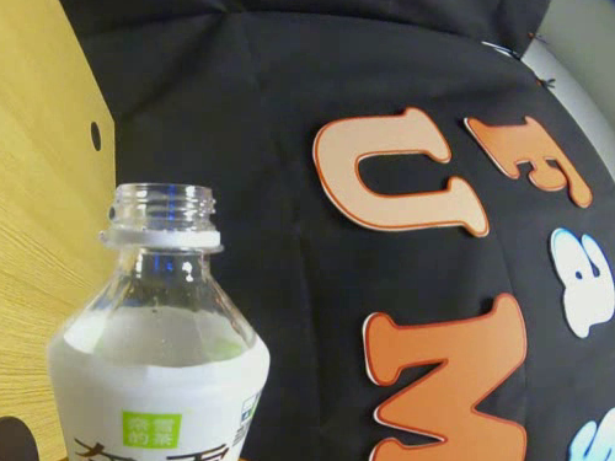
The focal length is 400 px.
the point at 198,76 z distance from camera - 26.9 inches
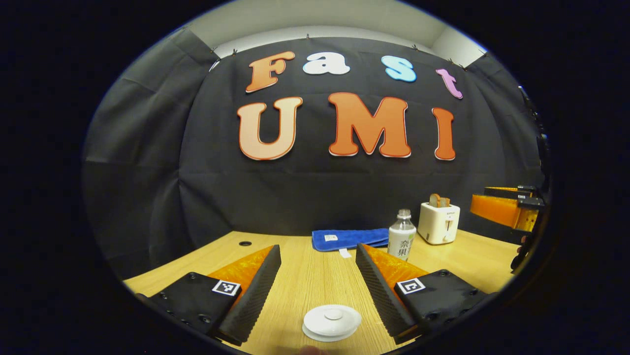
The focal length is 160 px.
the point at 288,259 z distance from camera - 19.2 inches
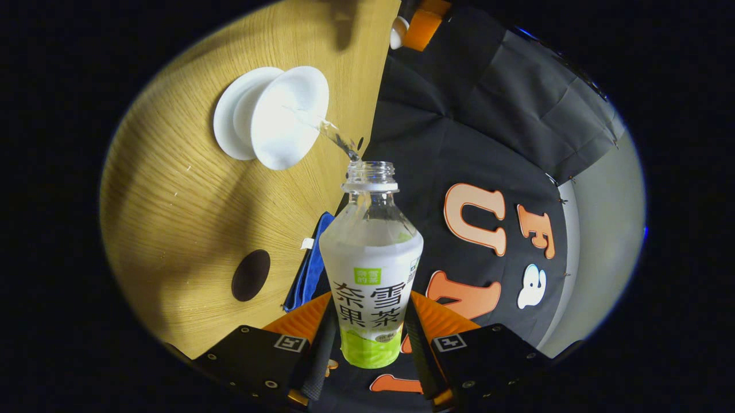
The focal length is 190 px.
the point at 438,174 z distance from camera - 24.9 inches
